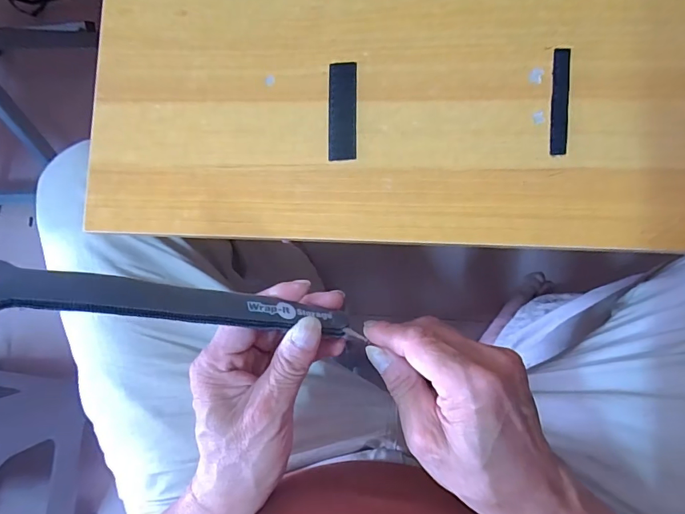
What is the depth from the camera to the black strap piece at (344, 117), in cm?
30.0
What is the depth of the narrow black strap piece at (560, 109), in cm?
28.1
